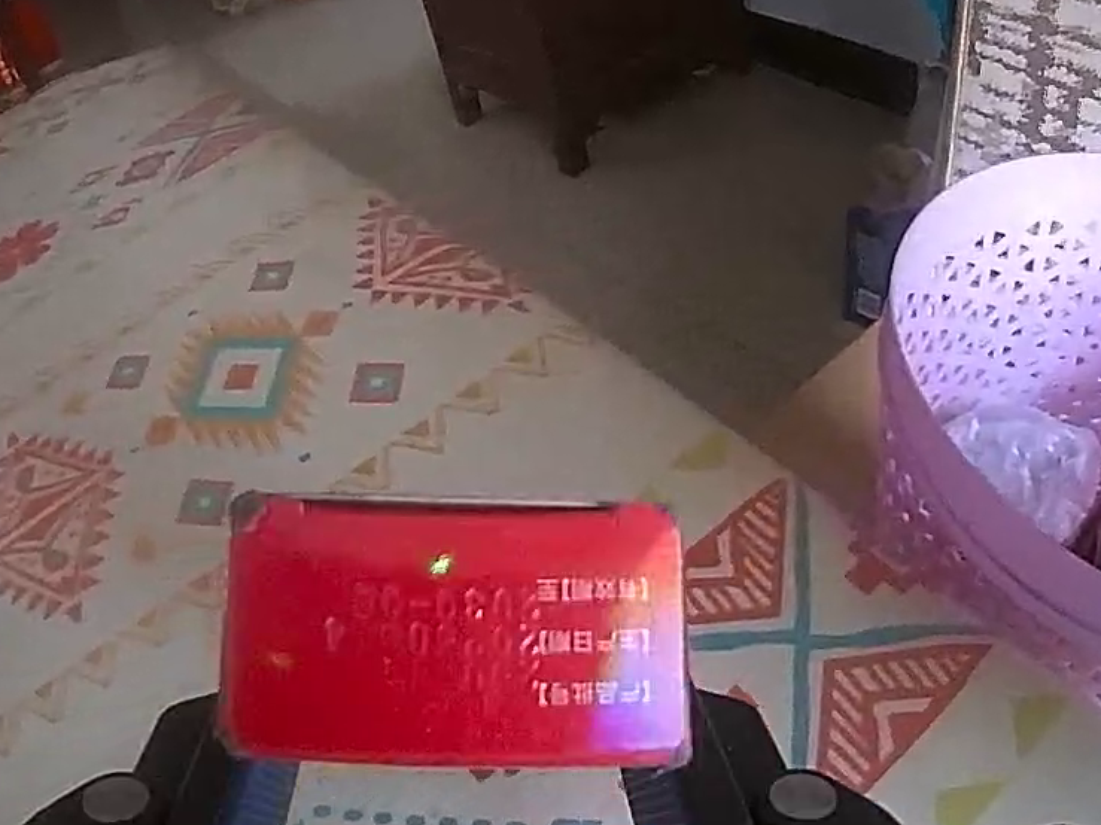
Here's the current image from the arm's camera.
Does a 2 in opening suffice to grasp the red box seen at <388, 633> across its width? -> Yes
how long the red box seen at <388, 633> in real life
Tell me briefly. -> close to 1.5 in
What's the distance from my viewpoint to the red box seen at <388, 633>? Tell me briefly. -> 2.8 in or so.
